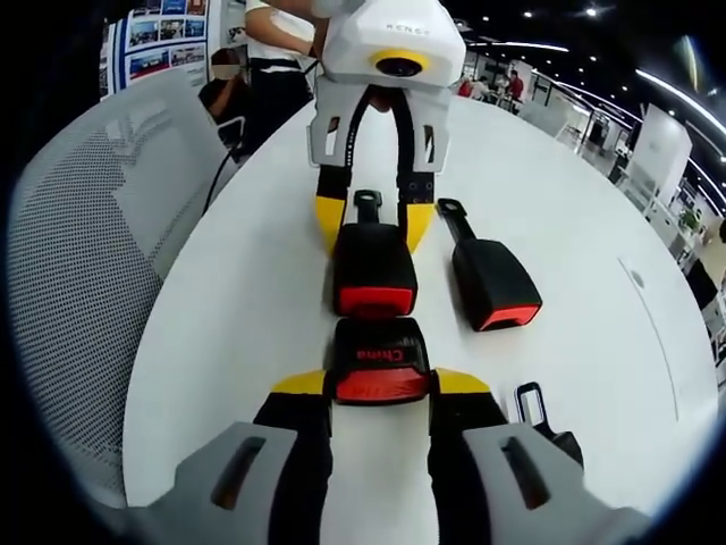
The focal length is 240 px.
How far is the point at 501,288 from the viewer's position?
142 mm

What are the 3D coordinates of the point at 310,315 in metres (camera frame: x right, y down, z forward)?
(-0.041, 0.031, 0.157)

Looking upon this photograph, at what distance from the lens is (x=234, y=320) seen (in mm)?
147

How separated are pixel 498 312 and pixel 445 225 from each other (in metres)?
0.12

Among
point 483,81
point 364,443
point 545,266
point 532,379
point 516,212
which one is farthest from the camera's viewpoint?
point 483,81

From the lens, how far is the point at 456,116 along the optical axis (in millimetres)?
646

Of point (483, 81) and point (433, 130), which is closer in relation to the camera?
point (433, 130)

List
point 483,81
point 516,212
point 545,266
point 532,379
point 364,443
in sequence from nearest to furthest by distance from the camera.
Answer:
point 364,443 < point 532,379 < point 545,266 < point 516,212 < point 483,81

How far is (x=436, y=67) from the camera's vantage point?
99 mm

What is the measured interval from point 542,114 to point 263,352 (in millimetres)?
1687

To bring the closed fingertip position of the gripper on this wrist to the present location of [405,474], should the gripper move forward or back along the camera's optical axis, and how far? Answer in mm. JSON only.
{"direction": "back", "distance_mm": 32}

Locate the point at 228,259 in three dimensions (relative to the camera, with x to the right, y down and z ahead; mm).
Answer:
(-124, -9, 184)

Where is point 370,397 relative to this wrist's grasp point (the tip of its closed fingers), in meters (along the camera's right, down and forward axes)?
(-0.004, 0.001, -0.020)

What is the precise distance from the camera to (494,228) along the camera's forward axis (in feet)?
0.80

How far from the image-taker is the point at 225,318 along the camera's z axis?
147 millimetres

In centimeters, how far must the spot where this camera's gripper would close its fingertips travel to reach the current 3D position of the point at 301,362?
4.7

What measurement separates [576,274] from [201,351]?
0.37 metres

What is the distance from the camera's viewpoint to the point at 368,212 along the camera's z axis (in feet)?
0.74

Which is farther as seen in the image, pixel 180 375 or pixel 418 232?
pixel 418 232

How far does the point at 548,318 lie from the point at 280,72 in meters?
1.56

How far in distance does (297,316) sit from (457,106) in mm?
1063

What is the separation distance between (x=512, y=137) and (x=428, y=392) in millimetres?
763

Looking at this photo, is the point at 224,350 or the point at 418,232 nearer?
the point at 224,350

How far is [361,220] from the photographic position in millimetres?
217

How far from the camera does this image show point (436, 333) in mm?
155

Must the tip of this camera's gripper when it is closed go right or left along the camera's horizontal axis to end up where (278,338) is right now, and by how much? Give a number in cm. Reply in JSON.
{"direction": "left", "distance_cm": 6.4}

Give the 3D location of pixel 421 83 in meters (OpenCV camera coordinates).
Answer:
(0.033, -0.119, 0.118)
